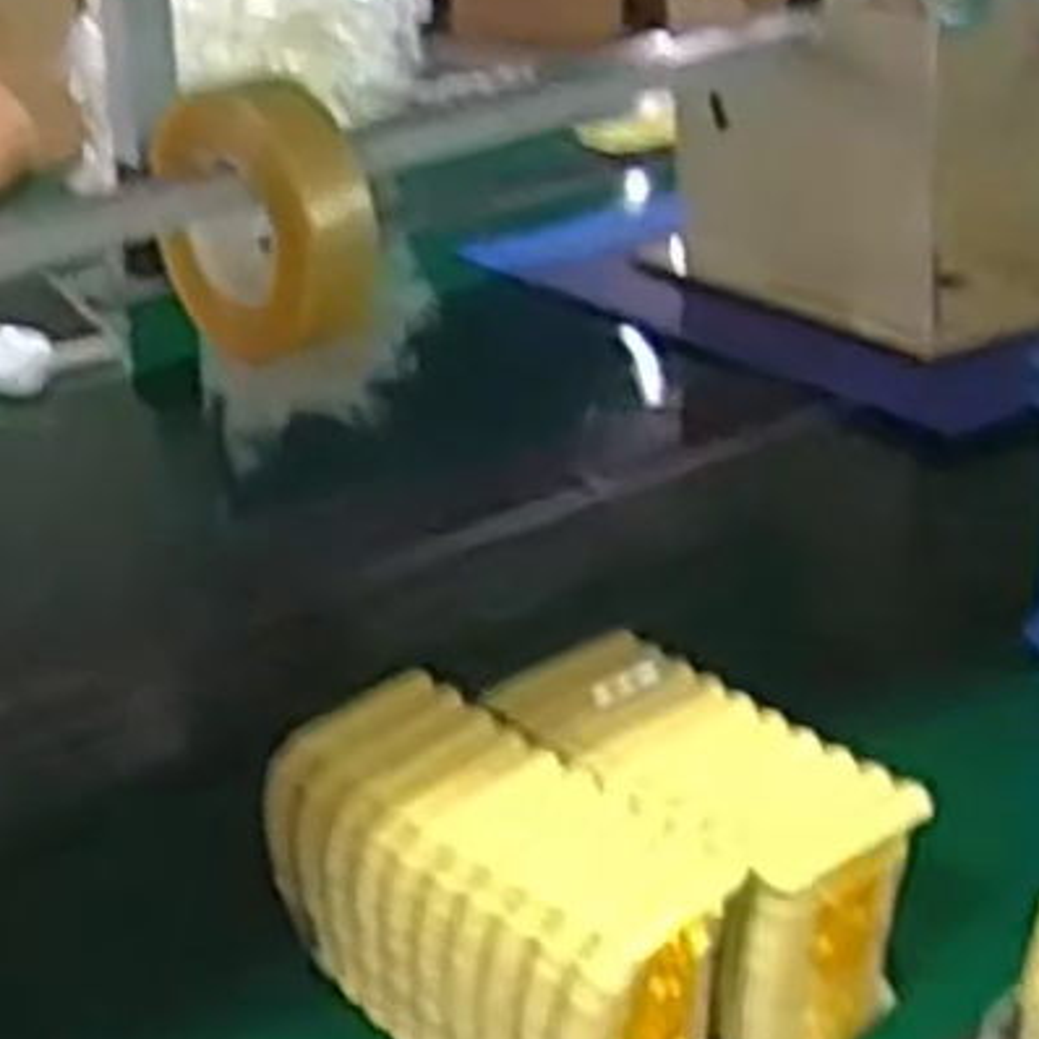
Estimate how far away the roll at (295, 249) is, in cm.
104.8
